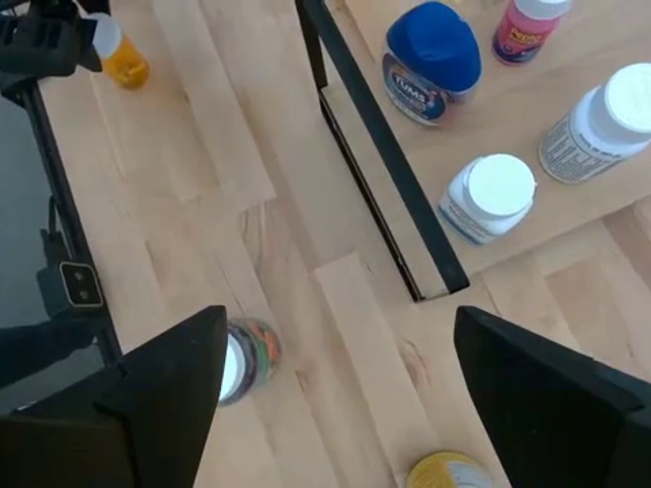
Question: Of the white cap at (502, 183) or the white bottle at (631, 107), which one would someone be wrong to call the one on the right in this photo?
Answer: The white cap.

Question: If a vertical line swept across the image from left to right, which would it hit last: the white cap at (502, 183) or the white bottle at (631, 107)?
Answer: The white bottle.

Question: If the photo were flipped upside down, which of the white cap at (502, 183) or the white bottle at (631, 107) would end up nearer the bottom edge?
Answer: The white bottle.

